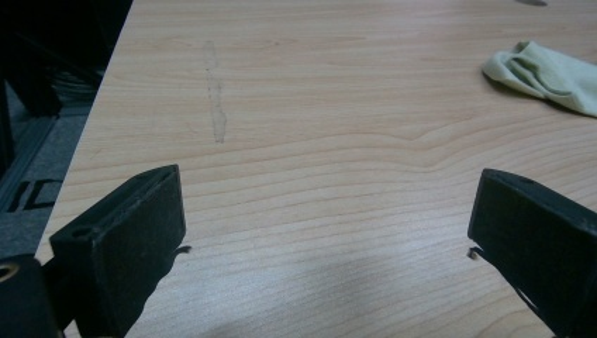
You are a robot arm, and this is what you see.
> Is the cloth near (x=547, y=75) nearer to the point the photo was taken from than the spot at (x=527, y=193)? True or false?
false
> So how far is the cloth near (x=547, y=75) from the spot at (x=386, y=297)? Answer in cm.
24.8
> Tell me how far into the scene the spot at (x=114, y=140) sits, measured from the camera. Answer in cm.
18.5
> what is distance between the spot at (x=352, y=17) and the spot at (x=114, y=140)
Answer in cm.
30.8
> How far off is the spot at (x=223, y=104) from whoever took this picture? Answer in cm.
21.8
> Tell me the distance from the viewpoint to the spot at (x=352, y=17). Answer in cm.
37.2
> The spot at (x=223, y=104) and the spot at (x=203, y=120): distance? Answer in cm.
2.2
